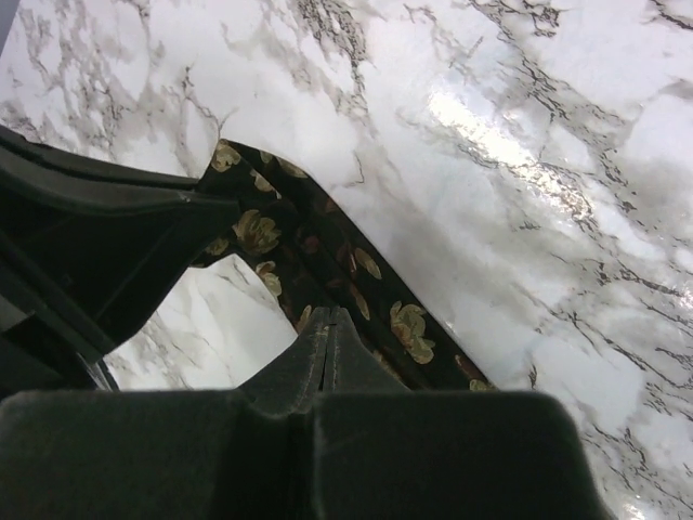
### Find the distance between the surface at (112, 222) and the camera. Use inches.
Around 5.6 inches

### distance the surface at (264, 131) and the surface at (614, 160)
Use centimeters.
Around 18.0 centimeters

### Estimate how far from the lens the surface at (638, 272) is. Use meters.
Around 0.161 meters

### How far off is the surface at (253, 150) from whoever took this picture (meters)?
Around 0.201 meters

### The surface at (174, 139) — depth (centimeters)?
Around 29.0 centimeters

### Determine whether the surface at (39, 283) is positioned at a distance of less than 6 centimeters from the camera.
No

